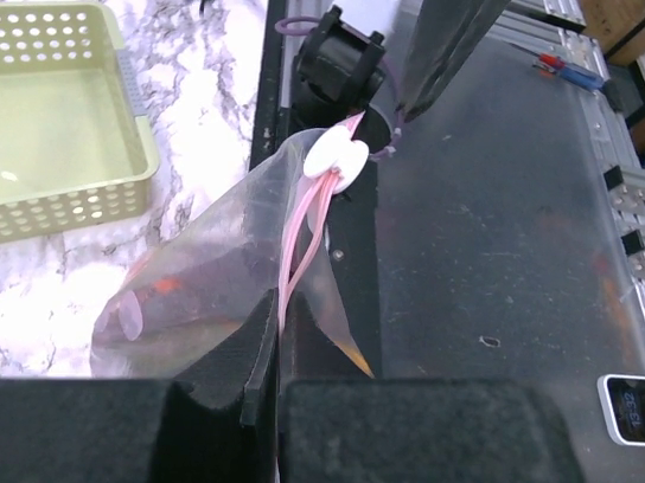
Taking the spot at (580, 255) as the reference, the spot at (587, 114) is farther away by 148 mm.
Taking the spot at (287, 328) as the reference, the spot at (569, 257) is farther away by 519 mm.
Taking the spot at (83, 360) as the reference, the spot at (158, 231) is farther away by 72 mm.
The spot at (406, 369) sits 481 mm from the camera.
